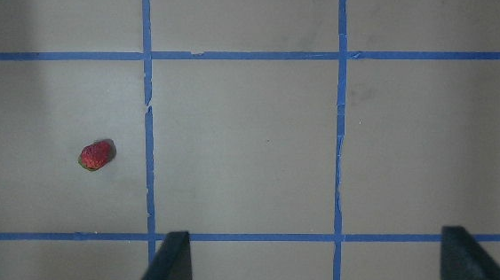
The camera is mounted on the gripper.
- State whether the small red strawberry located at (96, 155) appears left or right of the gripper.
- Left, I think.
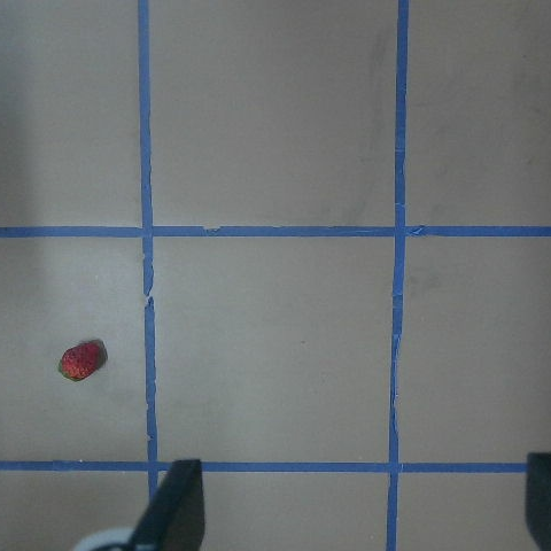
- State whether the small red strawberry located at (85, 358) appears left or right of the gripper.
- Left, I think.
